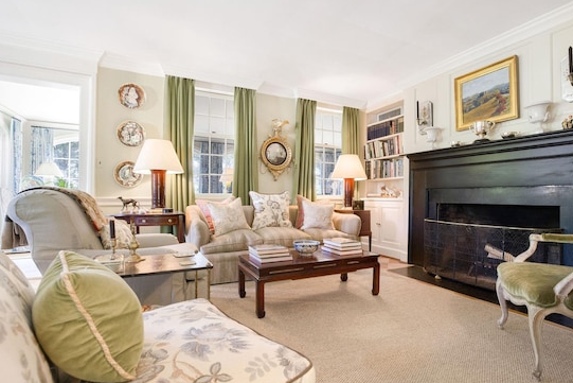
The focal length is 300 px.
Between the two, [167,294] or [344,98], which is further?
[344,98]

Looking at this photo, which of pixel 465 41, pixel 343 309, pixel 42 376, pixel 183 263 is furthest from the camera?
pixel 465 41

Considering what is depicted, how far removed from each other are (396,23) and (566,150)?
1.84 metres

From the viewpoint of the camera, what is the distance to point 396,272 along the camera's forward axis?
3513 millimetres

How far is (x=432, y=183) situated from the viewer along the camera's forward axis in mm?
3630

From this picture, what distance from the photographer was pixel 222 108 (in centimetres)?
454

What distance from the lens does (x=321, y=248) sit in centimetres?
291

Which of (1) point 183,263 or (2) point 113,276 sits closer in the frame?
(2) point 113,276

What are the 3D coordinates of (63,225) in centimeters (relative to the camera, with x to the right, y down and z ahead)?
(-119, 18, 170)

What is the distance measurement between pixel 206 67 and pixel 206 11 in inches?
50.9

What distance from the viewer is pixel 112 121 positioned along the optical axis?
3.84 metres

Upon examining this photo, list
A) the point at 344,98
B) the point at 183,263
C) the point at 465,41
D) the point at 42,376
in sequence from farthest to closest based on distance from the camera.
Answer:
the point at 344,98 → the point at 465,41 → the point at 183,263 → the point at 42,376

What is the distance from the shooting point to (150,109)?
4.01 metres

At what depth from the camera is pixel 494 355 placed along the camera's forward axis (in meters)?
1.62

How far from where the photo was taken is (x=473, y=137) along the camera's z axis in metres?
3.30

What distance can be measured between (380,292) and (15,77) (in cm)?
441

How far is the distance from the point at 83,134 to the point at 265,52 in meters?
2.34

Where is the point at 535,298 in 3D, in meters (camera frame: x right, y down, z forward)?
(1.30, 0.56, 1.48)

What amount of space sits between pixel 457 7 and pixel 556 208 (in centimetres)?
199

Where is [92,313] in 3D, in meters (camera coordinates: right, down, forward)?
(-0.41, 0.26, 0.67)

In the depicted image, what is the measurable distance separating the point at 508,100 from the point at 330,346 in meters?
2.98

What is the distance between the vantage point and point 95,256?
1758mm

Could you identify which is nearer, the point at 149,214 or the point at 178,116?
the point at 149,214
